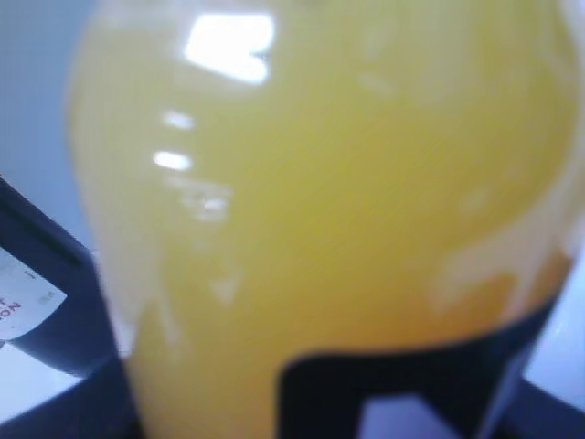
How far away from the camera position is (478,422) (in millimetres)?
70

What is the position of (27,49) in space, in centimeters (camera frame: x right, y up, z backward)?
(-18.9, 11.1, -31.9)

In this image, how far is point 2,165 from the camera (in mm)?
321

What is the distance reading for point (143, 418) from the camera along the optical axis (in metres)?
0.071

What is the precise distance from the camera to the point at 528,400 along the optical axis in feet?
0.239

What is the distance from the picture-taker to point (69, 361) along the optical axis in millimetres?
228

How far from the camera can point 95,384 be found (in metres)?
0.076

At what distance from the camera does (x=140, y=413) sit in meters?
0.070

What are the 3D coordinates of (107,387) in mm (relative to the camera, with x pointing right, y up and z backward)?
(-31, -30, -75)

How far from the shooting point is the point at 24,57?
1.045 feet

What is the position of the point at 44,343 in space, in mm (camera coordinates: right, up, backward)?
(-123, -67, -221)

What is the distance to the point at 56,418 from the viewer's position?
6.5 cm
